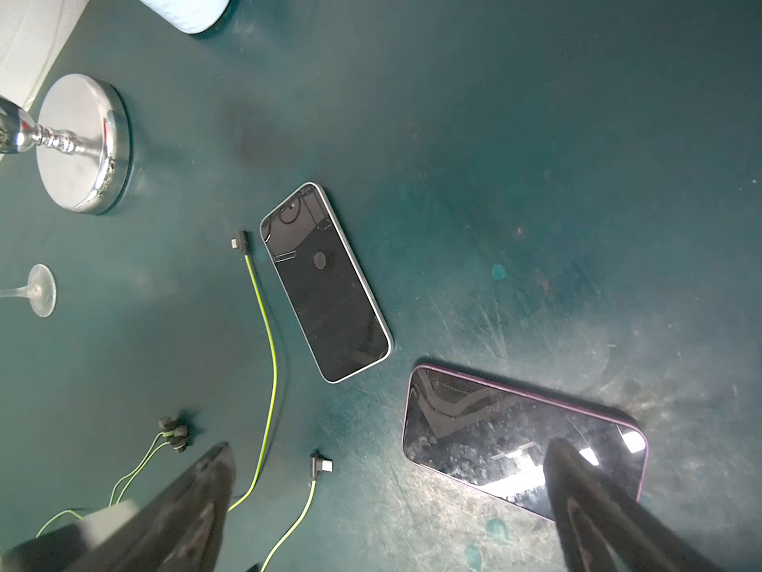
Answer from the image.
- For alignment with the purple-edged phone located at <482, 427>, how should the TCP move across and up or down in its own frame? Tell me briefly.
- Go 6.8 cm right and 10.1 cm down.
